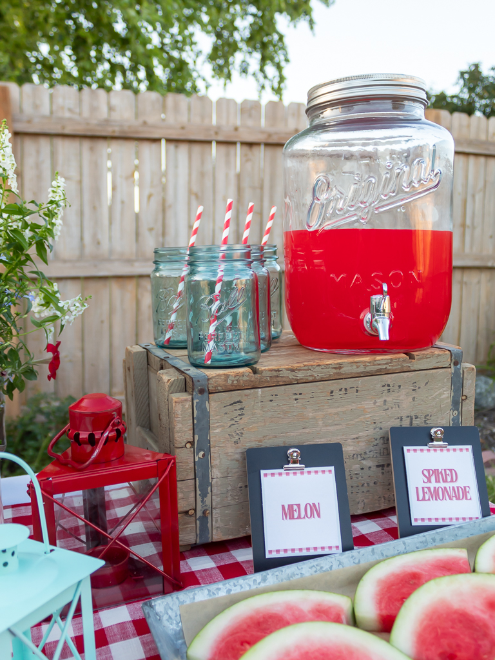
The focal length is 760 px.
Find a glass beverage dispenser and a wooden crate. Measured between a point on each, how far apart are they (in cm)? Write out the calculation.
Glass beverage dispenser: at (368, 218), depth ≈ 100.1 cm
Wooden crate: at (287, 419), depth ≈ 94.0 cm
Offset across the image ≈ 28.1 cm
Depth offset = 100.1 - 94.0 = 6.1 cm
Distance = √(offset across the image² + depth offset²) = √(28.1² + 6.1²) = 28.8 cm
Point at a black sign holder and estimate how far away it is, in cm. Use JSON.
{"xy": [278, 463], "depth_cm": 88.7}
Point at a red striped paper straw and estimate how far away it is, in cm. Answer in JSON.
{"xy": [218, 286], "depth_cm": 91.0}
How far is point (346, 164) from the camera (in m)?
1.010
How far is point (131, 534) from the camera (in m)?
0.856
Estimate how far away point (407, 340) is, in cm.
99.9
